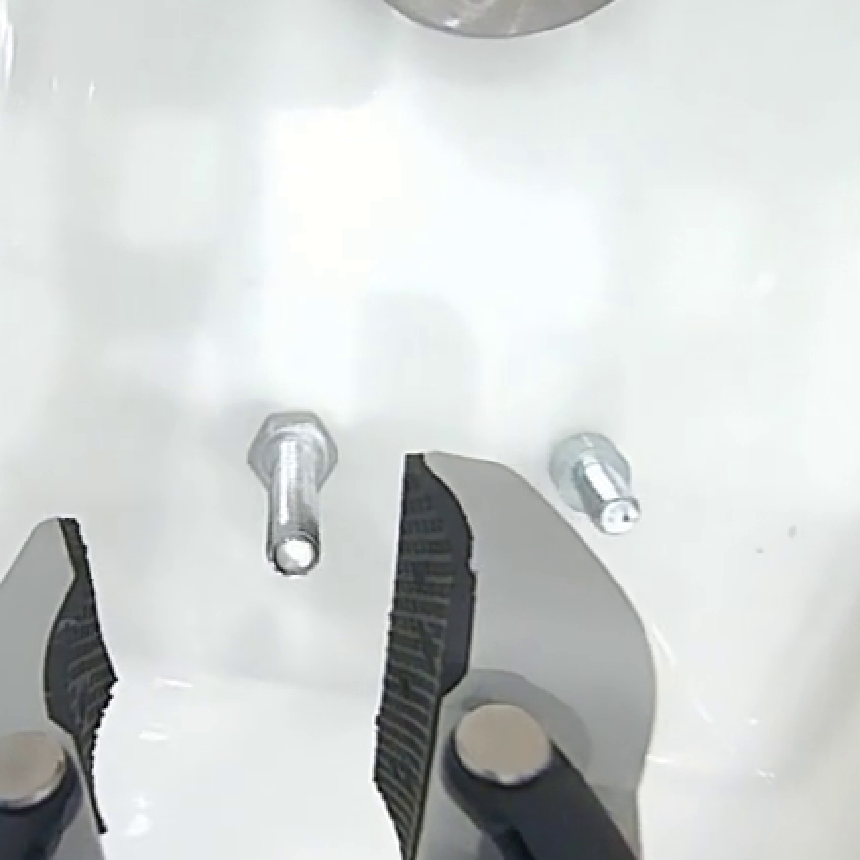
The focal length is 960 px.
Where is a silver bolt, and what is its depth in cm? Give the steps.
Location: (296, 455)
Opposite edges: (273, 566), (301, 413)
Size in the image = √((301 - 273)² + (566 - 413)²) = 156 px
Actual size ≈ 2.7 cm
Depth = focal length × actual size / size in the image = 960 × 2.7 / 156 = 16.6 cm
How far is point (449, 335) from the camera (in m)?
0.158
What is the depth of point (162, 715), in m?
0.194
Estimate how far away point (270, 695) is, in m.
0.191
